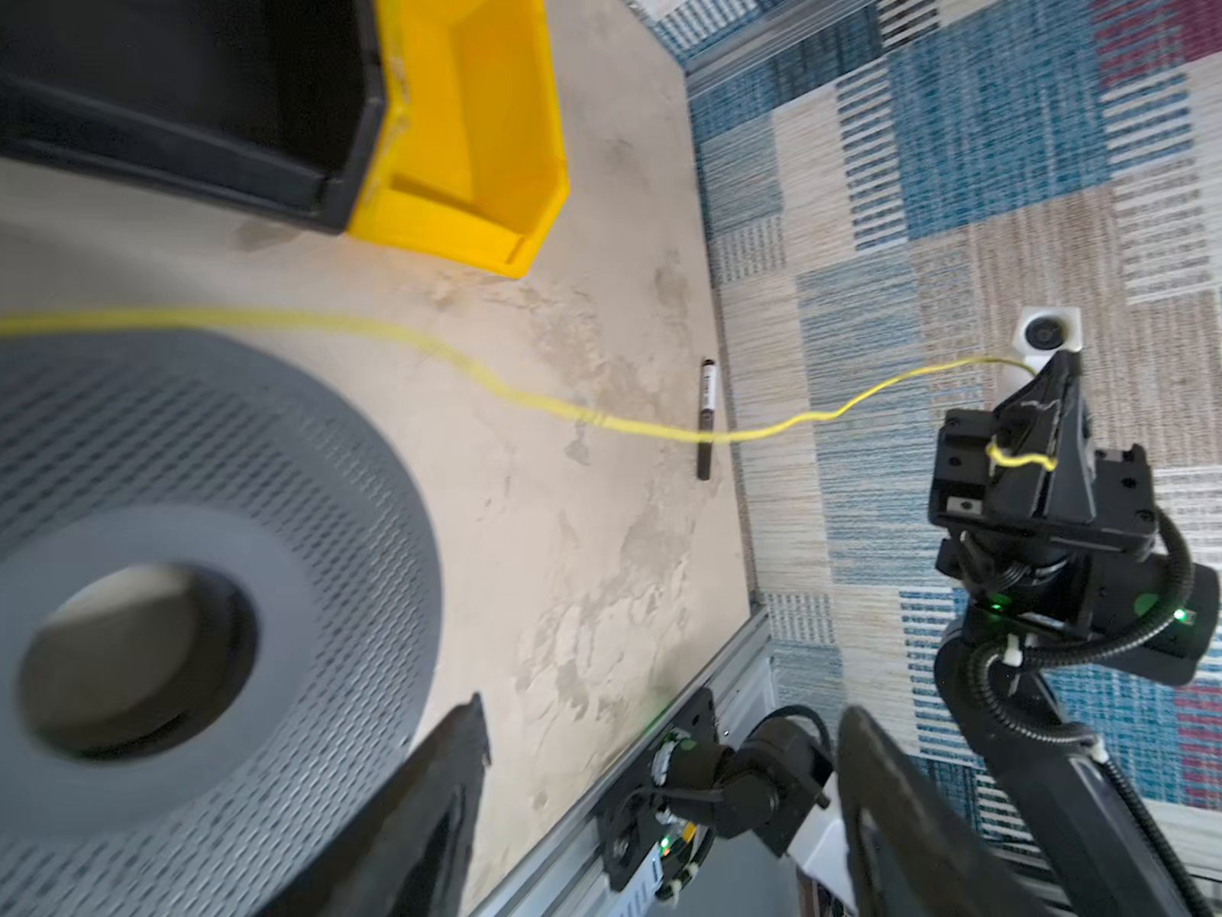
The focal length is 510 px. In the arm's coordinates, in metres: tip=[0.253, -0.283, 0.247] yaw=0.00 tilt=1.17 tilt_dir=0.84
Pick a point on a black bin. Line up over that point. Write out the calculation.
Black bin: pixel (214, 100)
Going straight down, the gripper lands at: (239, 678)
Error right in the image: about -0.039 m
Error up in the image: about 0.236 m
Image right, in the arm's axes = (cos(yaw), sin(yaw)) = (cos(0.00), sin(0.00)) = (1.000, 0.000)
Image up, in the arm's axes = (-sin(yaw), cos(yaw)) = (0.000, 1.000)
Move = error right * image right + error up * image up = -0.039 * (1.000, 0.000) + 0.236 * (0.000, 1.000) = (-0.039, 0.236) m
Goal = tip + move = (0.253, -0.283) + (-0.039, 0.236) = (0.214, -0.047) m
Length of the move = sqrt((-0.039)^2 + 0.236^2) = 0.239 m
Lined up already (within 0.02 m)? 0.239 >= 0.02, so no
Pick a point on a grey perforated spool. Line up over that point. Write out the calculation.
Grey perforated spool: pixel (143, 447)
Going straight down, the gripper lands at: (239, 678)
Error right in the image: about -0.042 m
Error up in the image: about 0.067 m
Image right, in the arm's axes = (cos(yaw), sin(yaw)) = (cos(0.00), sin(0.00)) = (1.000, 0.000)
Image up, in the arm's axes = (-sin(yaw), cos(yaw)) = (0.000, 1.000)
Move = error right * image right + error up * image up = -0.042 * (1.000, 0.000) + 0.067 * (0.000, 1.000) = (-0.042, 0.067) m
Goal = tip + move = (0.253, -0.283) + (-0.042, 0.067) = (0.211, -0.216) m
Length of the move = sqrt((-0.042)^2 + 0.067^2) = 0.079 m
Lined up already (within 0.02 m)? 0.079 >= 0.02, so no
